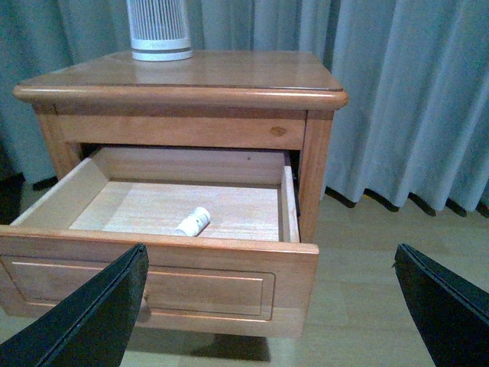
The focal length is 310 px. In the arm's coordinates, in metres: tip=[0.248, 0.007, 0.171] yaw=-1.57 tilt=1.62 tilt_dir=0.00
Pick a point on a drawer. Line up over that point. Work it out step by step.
Drawer: at (221, 264)
Spot straight below the gripper: below the picture
Gap right in the picture ≈ -0.035 m
Gap up in the picture ≈ 0.154 m
Picture right, in the arm's axes = (cos(yaw), sin(yaw)) = (cos(-1.57), sin(-1.57)) = (0.001, -1.000)
Picture up, in the arm's axes = (-sin(yaw), cos(yaw)) = (1.000, 0.001)
Move = gap right × picture right + gap up × picture up = -0.035 × (0.001, -1.000) + 0.154 × (1.000, 0.001) = (0.154, 0.035) m
New position = tip + move = (0.248, 0.007) + (0.154, 0.035) = (0.402, 0.042) m
Distance to move = √(0.154² + 0.035²) = 0.158 m
Lined up to begin with (within 0.02 m)? 0.158 ≥ 0.02, so no
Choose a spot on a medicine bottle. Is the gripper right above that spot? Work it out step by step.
Medicine bottle: at (193, 222)
Spot straight below the gripper: below the picture
Gap right in the picture ≈ -0.091 m
Gap up in the picture ≈ 0.300 m
Picture right, in the arm's axes = (cos(yaw), sin(yaw)) = (cos(-1.57), sin(-1.57)) = (0.001, -1.000)
Picture up, in the arm's axes = (-sin(yaw), cos(yaw)) = (1.000, 0.001)
Move = gap right × picture right + gap up × picture up = -0.091 × (0.001, -1.000) + 0.300 × (1.000, 0.001) = (0.300, 0.091) m
New position = tip + move = (0.248, 0.007) + (0.300, 0.091) = (0.548, 0.098) m
Distance to move = √(0.300² + 0.091²) = 0.313 m
Lined up (within 0.02 m)? 0.313 ≥ 0.02, so no
